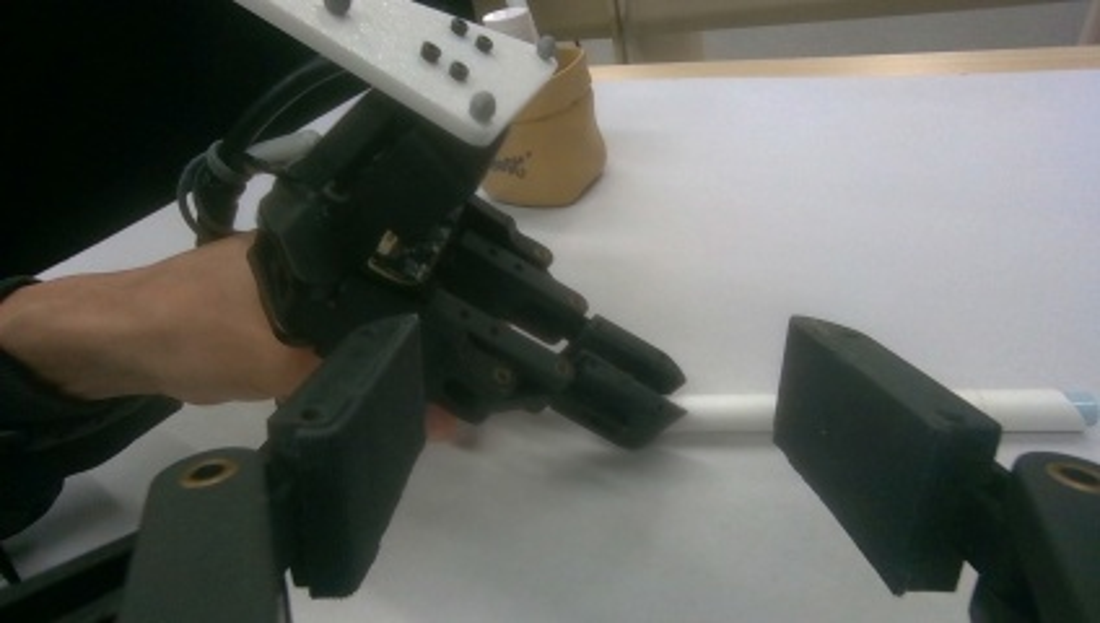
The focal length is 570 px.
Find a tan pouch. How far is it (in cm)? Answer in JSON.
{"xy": [551, 157], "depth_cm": 32.9}
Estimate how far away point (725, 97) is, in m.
0.42
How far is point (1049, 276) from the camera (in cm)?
22.0
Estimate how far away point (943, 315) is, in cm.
21.7
